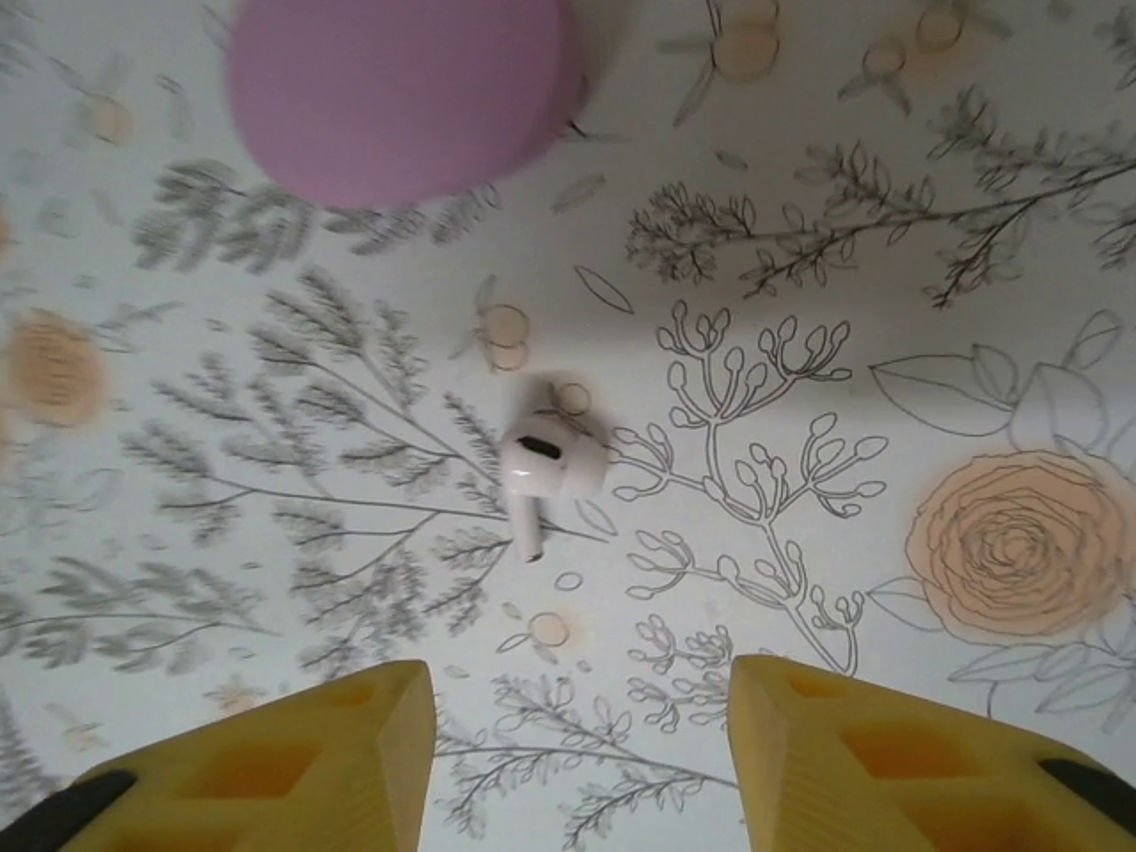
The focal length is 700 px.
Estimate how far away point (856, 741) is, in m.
0.07
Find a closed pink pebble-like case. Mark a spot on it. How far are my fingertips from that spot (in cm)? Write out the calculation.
Where the fingertips would meet: pixel (581, 689), depth ≈ 9.3 cm
Closed pink pebble-like case: pixel (400, 89), depth ≈ 10.8 cm
Forward = object depth − fingertip depth = 10.8 − 9.3 = 1.5 cm
Right of the fingertips ≈ -2.8 cm
Down from the fingertips ≈ -8.8 cm
Total distance = √(forward² + right² + down²) = √(1.5² + (-2.8)² + (-8.8)²) = 9.4 cm
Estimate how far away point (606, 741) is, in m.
0.16
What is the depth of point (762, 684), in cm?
8.0
